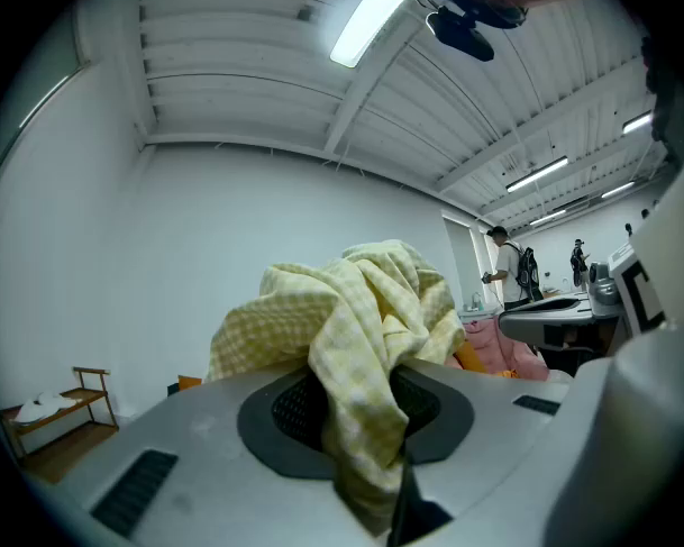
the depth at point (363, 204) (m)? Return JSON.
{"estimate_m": 1.719}

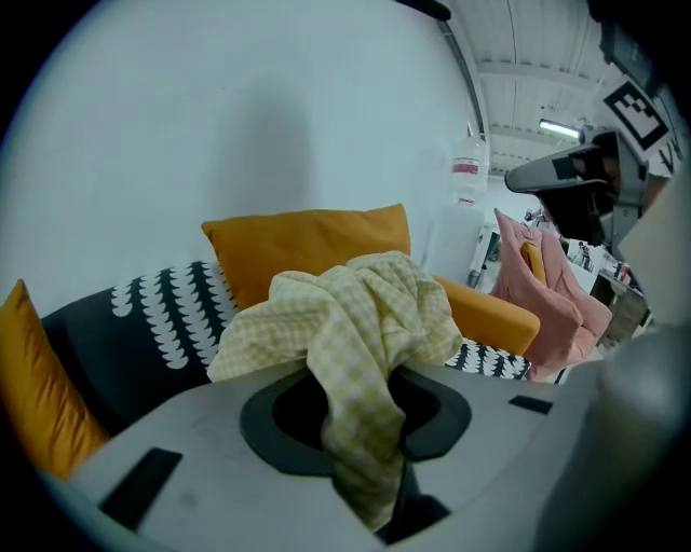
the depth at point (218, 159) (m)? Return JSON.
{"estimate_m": 0.225}

